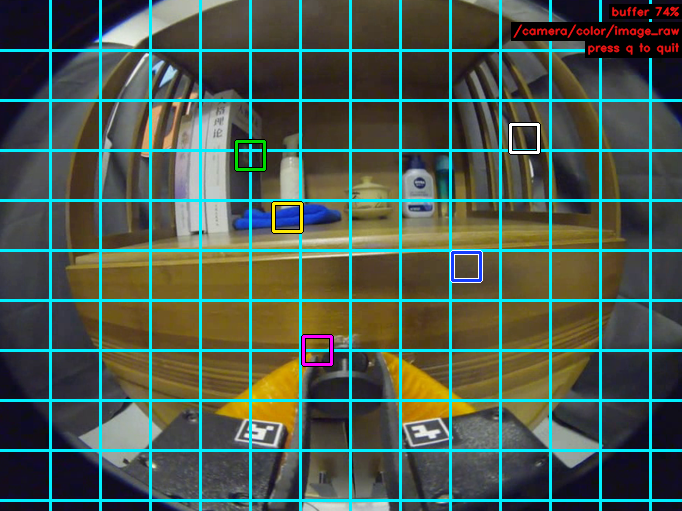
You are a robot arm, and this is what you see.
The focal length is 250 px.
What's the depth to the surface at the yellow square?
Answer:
about 0.336 m
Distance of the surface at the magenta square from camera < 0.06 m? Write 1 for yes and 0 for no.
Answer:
0
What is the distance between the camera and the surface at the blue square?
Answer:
about 0.125 m
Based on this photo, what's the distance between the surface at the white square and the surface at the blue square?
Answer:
about 0.304 m
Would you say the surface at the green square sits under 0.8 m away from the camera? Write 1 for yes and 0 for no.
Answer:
1
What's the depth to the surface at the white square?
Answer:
about 0.244 m
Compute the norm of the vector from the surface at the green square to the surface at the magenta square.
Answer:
about 0.408 m
